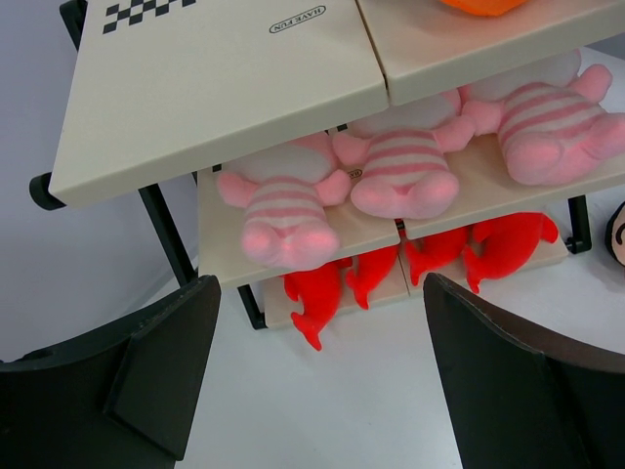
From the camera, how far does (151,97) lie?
266 mm

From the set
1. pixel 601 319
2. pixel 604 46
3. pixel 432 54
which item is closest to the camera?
pixel 432 54

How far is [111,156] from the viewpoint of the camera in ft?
0.813

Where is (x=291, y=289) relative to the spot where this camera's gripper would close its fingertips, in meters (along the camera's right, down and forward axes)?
(-0.039, 0.060, 0.406)

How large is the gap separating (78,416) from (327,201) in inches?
13.40

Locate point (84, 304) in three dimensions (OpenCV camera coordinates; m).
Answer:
(-0.406, 0.121, 0.659)

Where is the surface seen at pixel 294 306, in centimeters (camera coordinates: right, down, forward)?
(-3.7, 11.3, 60.5)

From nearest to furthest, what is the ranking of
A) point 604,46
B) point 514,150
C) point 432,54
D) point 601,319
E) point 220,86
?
point 432,54 → point 220,86 → point 514,150 → point 601,319 → point 604,46

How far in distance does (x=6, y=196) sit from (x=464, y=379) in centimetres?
57.7

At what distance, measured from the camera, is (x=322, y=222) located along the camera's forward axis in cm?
36.5

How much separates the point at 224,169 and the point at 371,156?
156 mm

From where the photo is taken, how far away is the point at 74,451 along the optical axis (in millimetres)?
68

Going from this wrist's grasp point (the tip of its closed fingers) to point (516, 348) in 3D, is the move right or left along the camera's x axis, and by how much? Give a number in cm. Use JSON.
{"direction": "right", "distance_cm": 4.0}

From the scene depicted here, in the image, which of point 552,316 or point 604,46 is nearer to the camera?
point 552,316

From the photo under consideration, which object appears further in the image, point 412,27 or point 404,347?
point 404,347

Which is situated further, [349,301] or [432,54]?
[349,301]

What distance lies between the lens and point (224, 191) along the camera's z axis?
38.2cm

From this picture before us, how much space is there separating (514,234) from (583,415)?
50.3 centimetres

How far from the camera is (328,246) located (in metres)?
0.348

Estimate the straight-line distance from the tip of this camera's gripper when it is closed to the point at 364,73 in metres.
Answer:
0.136

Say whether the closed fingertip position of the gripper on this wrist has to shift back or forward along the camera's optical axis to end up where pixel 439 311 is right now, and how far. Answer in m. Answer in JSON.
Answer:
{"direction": "back", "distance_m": 0.022}

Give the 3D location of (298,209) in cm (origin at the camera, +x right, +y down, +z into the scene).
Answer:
(-1.8, -2.4, 36.6)

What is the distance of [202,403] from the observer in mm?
607

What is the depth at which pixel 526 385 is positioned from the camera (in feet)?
0.241

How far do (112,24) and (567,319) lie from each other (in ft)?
2.070

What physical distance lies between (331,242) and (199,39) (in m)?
0.194

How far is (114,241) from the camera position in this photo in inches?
24.52
